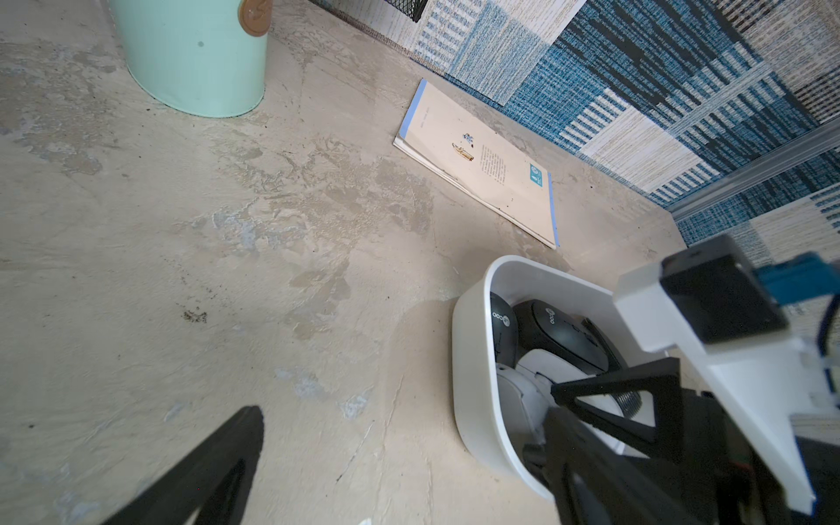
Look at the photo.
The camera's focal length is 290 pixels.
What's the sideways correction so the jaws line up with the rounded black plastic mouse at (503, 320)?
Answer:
Looks like 8.6 centimetres right.
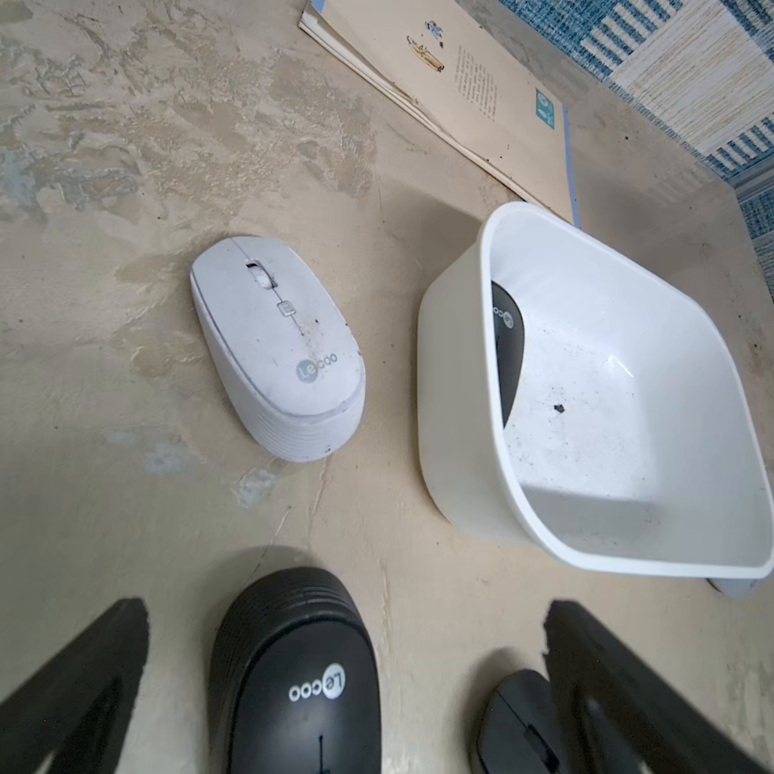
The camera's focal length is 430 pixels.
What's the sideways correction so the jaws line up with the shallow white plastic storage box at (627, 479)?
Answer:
Looks like 19.6 centimetres right.
